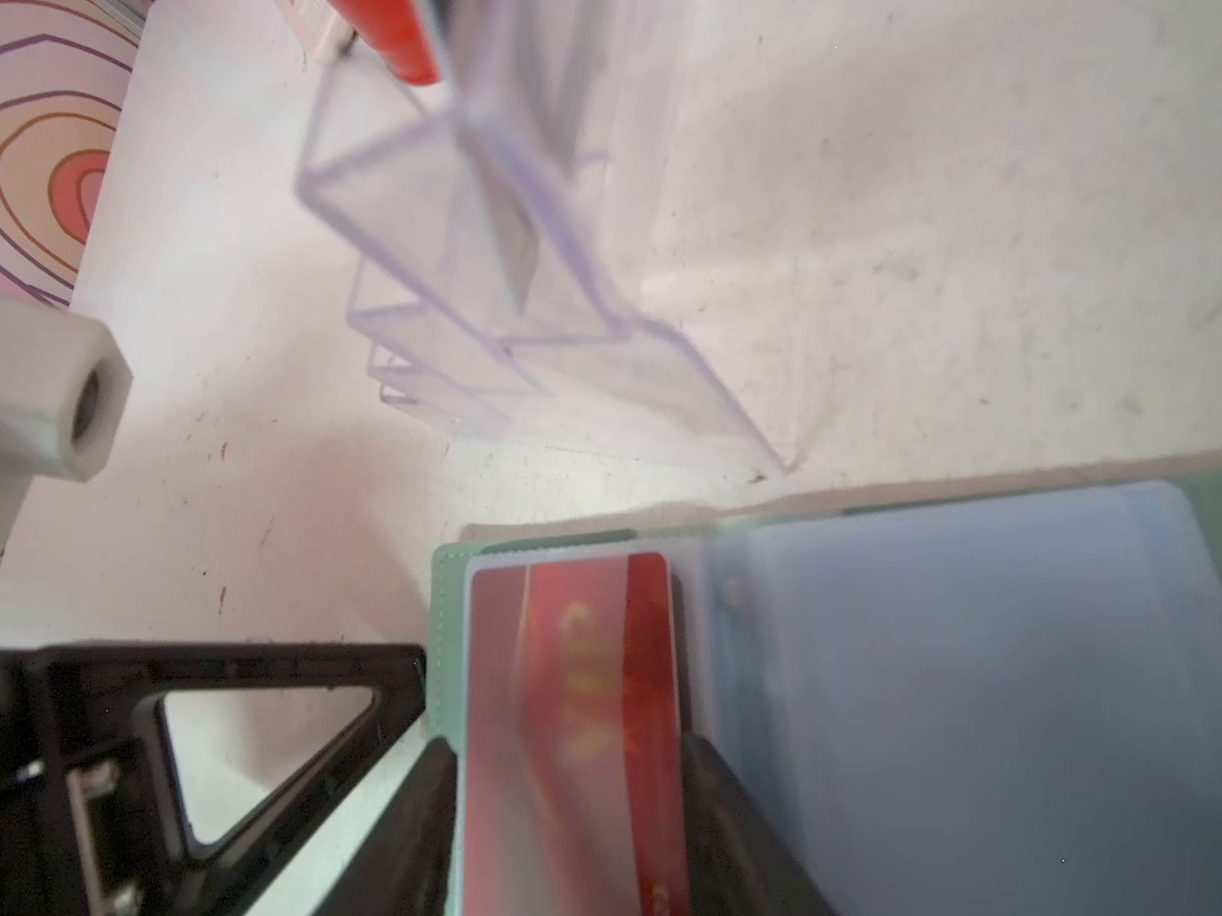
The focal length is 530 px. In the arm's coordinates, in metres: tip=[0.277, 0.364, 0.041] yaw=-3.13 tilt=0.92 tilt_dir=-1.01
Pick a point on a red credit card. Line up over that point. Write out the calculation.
Red credit card: at (572, 648)
Spot straight below the gripper: (601, 749)
Error right in the image ~ -0.006 m
Error up in the image ~ 0.018 m
Image right, in the arm's axes = (cos(yaw), sin(yaw)) = (cos(-3.13), sin(-3.13)) = (-1.000, -0.012)
Image up, in the arm's axes = (-sin(yaw), cos(yaw)) = (0.012, -1.000)
Move = error right * image right + error up * image up = -0.006 * (-1.000, -0.012) + 0.018 * (0.012, -1.000) = (0.006, -0.018) m
Goal = tip + move = (0.277, 0.364) + (0.006, -0.018) = (0.283, 0.346) m
Length of the move = sqrt(0.006**2 + (-0.018)**2) = 0.019 m
Lined up already (within 0.02 m)? 0.019 < 0.02, so yes
